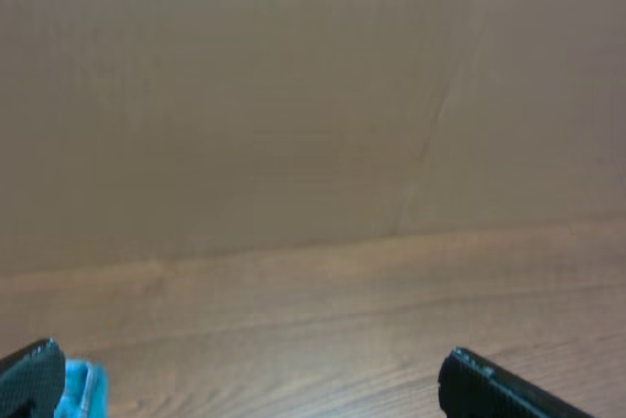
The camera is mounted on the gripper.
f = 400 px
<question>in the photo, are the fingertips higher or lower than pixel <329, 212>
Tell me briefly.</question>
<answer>The fingertips are lower in the photo.</answer>
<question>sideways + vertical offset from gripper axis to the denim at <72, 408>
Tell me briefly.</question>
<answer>Shift 0.20 m to the left and 0.31 m down.</answer>
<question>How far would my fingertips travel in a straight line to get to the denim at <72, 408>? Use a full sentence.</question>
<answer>Right now, the denim at <72, 408> is 0.44 m from the gripper tips.</answer>
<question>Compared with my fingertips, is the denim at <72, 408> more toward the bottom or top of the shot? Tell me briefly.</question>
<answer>The denim at <72, 408> is closer to the bottom edge than the fingertips.</answer>
